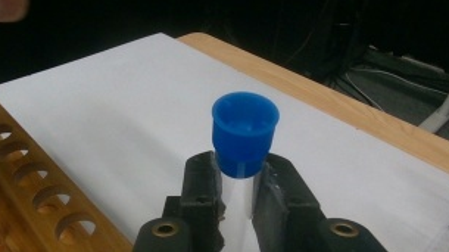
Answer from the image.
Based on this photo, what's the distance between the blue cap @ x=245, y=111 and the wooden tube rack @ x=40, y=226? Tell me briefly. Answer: Around 6.3 inches, point to point.
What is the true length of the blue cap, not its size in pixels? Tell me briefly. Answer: I'd say 0.8 inches.
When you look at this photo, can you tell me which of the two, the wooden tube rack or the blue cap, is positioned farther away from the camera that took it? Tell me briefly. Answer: the wooden tube rack
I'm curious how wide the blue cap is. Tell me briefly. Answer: Approximately 0.5 inches.
